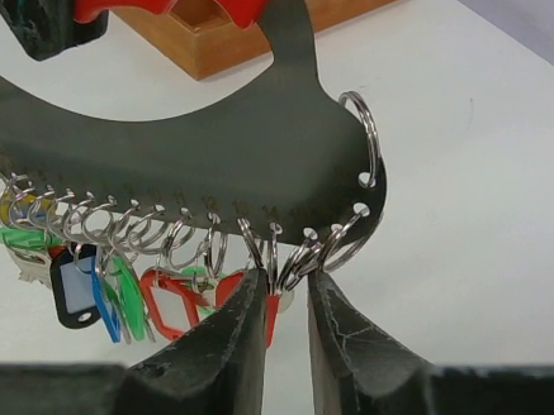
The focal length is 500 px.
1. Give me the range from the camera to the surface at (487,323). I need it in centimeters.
It's 32.6 centimeters away.
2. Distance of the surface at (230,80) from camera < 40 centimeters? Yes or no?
No
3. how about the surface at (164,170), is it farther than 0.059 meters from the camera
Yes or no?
Yes
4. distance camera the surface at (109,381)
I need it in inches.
Roughly 1.3 inches from the viewpoint.
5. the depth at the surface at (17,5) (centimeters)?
It's 11.6 centimeters away.
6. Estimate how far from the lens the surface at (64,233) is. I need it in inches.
That's 7.1 inches.
